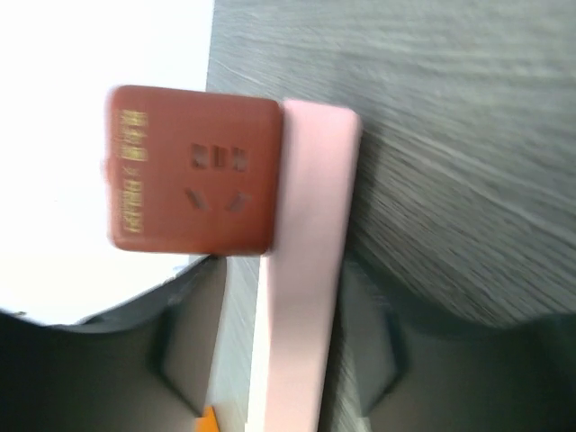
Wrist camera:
Q1. Camera-wise, the surface at (195, 324) or the surface at (322, 213), which is closer? Format: JSON
A1. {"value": "surface at (195, 324)"}

Q2. how far is it the surface at (322, 213) to the surface at (479, 180)
(in centimeters) Format: JSON
A2. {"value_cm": 5.1}

Q3. Find the depth of the surface at (471, 292). (in centimeters) Format: JSON
A3. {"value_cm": 9.8}

Q4. Give me the depth of the surface at (456, 63). (in centimeters) Format: JSON
A4. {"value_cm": 10.1}

Q5. I'm trying to figure out if the surface at (87, 42) or the surface at (404, 414) is closer to the camera. Which? Format: JSON
A5. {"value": "surface at (404, 414)"}

Q6. What is the Euclidean distance between the surface at (87, 42) and the surface at (471, 292), in centimeters? Format: JSON
A6. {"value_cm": 45.1}

Q7. Is the surface at (479, 180) less than 6 centimeters from the camera? Format: JSON
A7. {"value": false}

